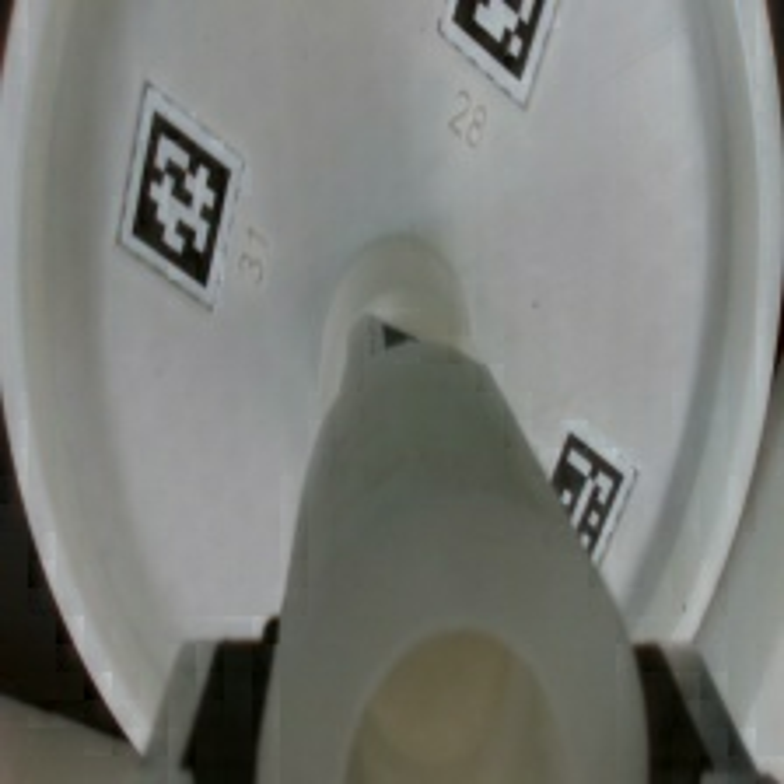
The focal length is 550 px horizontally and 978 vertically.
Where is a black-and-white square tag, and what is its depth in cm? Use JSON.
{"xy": [183, 183], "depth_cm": 14.3}
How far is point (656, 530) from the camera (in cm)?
17.4
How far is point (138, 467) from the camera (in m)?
0.160
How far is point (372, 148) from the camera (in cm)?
14.3
